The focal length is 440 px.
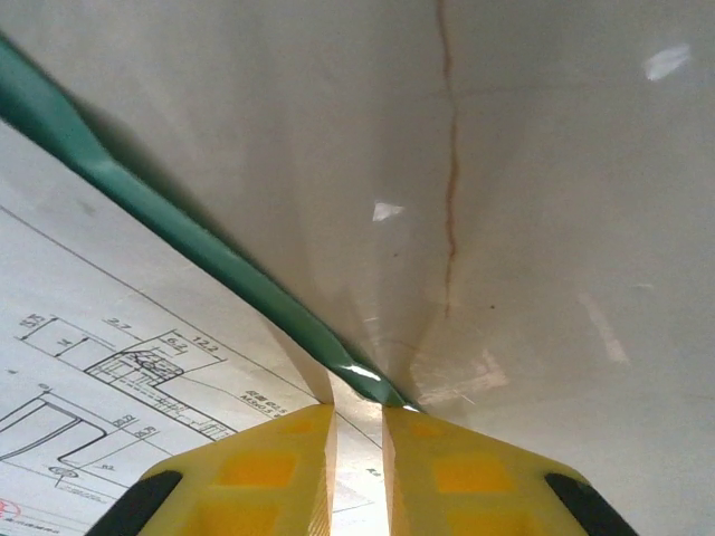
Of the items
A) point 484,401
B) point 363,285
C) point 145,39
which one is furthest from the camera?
point 484,401

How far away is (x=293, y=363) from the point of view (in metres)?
0.08

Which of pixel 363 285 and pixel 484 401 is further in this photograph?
pixel 484 401

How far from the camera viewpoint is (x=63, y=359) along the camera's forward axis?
8.0 centimetres

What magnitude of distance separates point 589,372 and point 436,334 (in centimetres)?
2.9

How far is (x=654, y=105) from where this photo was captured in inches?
1.67

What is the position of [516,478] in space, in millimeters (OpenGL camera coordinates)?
(23, -30, -63)

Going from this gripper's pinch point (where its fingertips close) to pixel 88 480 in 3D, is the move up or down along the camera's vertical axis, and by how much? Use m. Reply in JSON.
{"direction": "down", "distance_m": 0.026}

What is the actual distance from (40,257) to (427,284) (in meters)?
0.06

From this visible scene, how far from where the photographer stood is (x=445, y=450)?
0.07 metres

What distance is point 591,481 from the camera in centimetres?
10.9

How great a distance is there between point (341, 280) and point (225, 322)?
2.1 cm

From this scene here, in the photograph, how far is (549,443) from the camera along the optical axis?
3.76 inches

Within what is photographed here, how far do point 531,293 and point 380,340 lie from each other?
2.4 centimetres

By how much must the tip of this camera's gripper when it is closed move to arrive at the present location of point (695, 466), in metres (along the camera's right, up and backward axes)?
(0.074, -0.011, -0.003)

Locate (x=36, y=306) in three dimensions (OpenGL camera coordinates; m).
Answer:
(-0.051, -0.006, -0.070)

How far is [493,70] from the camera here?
0.133 ft

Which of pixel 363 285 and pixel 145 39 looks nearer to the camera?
pixel 145 39

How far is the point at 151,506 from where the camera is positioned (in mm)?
55

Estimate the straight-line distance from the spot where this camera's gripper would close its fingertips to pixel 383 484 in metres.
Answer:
0.03

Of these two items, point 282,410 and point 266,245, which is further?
point 282,410

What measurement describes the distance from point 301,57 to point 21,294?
59 millimetres

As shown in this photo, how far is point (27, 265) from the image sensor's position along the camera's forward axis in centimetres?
6.4

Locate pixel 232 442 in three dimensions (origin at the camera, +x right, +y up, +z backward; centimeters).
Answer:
(-2.0, -2.9, -7.2)

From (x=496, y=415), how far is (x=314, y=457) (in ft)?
0.13

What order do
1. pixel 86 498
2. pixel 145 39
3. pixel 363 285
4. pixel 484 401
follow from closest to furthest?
pixel 145 39 < pixel 363 285 < pixel 484 401 < pixel 86 498

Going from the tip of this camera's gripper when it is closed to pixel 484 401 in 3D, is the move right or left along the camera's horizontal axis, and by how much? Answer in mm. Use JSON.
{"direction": "right", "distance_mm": 23}
